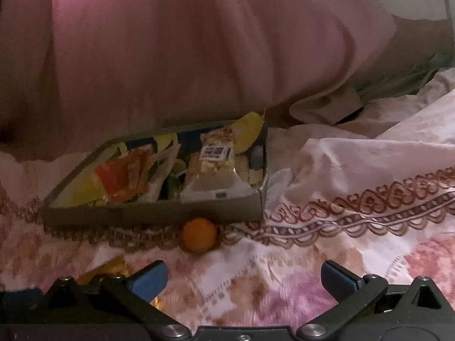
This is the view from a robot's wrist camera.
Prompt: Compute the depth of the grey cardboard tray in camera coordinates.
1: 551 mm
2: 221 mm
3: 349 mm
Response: 2

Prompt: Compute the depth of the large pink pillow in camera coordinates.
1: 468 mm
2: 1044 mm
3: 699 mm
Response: 1

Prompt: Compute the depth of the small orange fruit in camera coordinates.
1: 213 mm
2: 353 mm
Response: 1

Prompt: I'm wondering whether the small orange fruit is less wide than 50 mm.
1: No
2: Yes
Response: 2

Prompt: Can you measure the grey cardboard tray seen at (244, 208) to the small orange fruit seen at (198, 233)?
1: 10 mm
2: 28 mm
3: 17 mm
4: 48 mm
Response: 4

